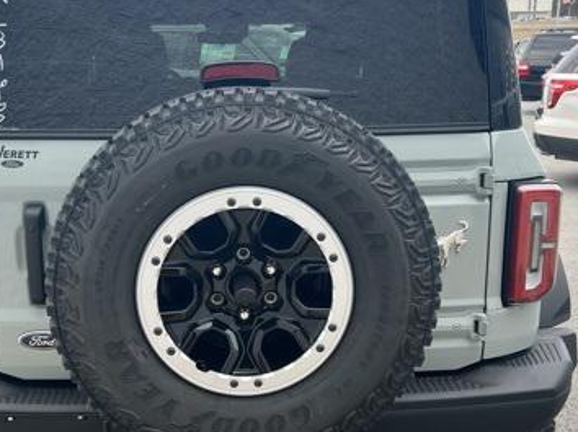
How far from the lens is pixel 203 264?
2014mm

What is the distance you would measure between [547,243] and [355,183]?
861mm

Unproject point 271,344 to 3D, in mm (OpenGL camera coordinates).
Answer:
(-45, -333, -2088)

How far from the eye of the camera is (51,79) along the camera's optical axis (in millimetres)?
2338

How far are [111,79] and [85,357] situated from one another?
2.79 ft

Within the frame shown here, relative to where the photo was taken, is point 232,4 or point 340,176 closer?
point 340,176

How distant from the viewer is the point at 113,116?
7.71 ft

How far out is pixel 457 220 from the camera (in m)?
2.44

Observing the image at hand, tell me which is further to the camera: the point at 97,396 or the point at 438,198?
the point at 438,198

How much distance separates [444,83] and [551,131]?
747 cm

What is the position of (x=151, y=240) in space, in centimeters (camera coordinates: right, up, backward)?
(-33, -6, -195)

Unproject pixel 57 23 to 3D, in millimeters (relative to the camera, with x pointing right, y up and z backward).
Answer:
(-677, 565, -2342)

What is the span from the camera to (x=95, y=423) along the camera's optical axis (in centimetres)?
224

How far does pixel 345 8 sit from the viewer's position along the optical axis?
245cm

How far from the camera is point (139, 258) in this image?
6.39ft

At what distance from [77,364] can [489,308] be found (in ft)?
4.13

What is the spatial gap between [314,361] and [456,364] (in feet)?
2.19

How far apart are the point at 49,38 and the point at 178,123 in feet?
2.11

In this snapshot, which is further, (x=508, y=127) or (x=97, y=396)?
(x=508, y=127)

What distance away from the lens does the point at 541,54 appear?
17.9 m

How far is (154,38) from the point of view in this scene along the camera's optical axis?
7.84ft
